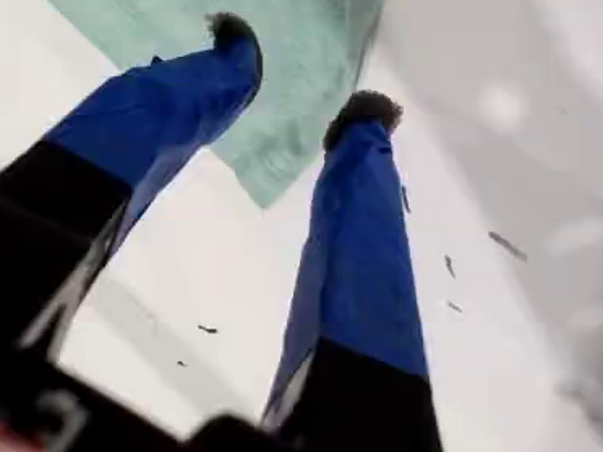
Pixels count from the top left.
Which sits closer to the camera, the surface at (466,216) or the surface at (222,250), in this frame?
The surface at (466,216).
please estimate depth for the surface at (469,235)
Roughly 28.3 cm.
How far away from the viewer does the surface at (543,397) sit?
Roughly 29.7 cm.
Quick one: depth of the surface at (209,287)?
Roughly 36.6 cm.
